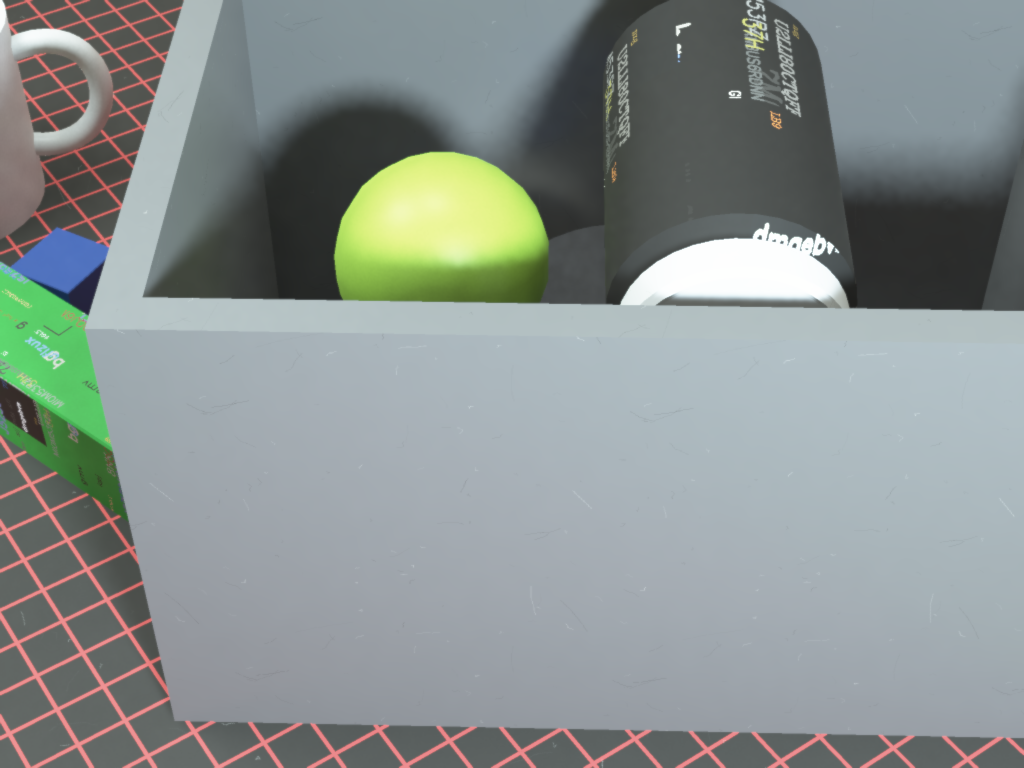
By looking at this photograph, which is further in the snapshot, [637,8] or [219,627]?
[637,8]

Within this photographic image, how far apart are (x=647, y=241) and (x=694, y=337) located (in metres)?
0.04

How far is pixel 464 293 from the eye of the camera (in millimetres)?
504

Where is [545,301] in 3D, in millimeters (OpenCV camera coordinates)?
(11, -26, 557)

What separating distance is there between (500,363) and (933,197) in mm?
258

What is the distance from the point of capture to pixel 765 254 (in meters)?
0.46

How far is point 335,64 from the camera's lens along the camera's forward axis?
0.61 m

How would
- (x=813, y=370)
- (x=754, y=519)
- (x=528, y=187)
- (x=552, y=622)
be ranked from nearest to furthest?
(x=813, y=370) → (x=754, y=519) → (x=552, y=622) → (x=528, y=187)

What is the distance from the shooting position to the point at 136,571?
60.6cm

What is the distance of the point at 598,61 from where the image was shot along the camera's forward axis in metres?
0.60

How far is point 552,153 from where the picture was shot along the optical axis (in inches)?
24.88

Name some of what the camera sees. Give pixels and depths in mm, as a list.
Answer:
- mug (16, 120): 722 mm

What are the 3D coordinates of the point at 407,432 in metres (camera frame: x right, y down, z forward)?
(-0.028, 0.013, 0.467)

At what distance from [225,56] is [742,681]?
0.26m

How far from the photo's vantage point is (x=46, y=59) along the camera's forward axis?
0.84 m

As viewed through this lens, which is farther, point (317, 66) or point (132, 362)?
point (317, 66)

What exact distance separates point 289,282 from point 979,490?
0.992ft

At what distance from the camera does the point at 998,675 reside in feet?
1.75
